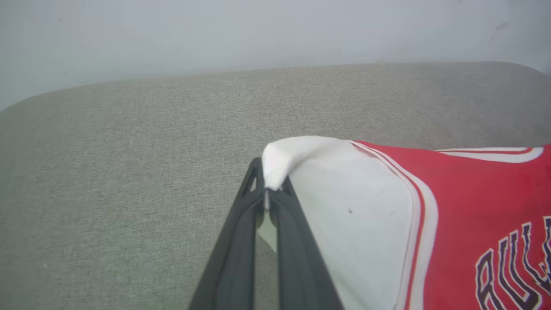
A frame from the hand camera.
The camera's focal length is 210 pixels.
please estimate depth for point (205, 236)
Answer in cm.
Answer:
18.4 cm from the camera.
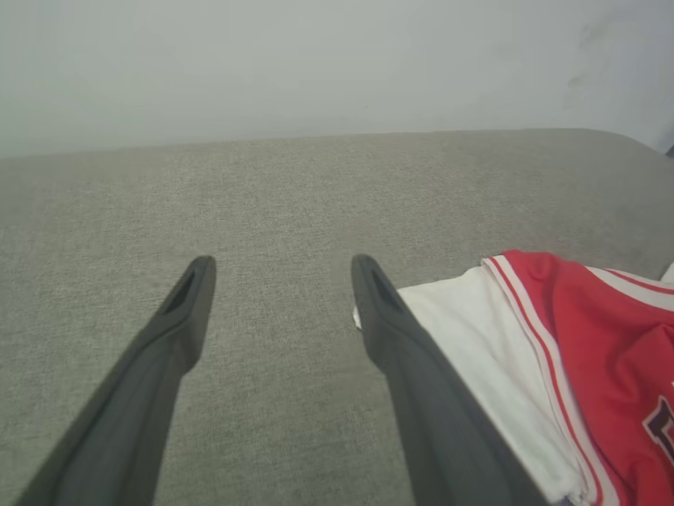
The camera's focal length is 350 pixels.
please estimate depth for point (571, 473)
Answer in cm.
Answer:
18.4 cm from the camera.
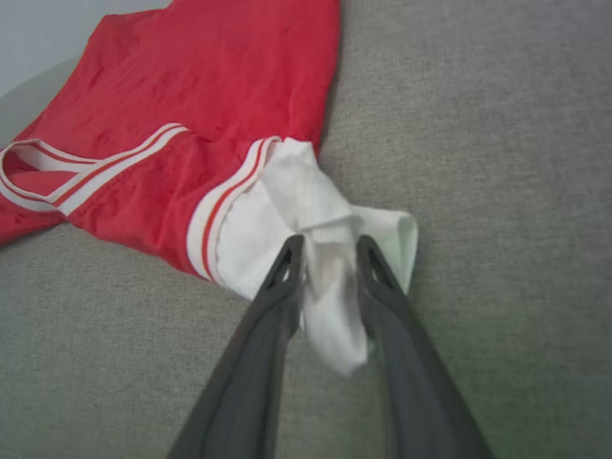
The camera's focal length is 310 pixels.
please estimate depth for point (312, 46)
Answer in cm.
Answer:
19.6 cm from the camera.
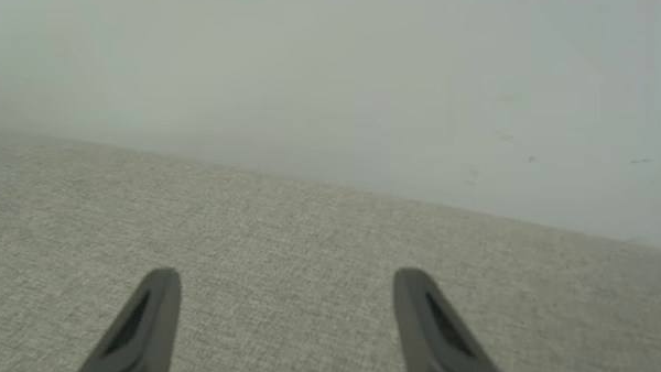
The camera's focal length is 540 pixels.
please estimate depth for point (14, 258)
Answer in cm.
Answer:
23.1 cm from the camera.
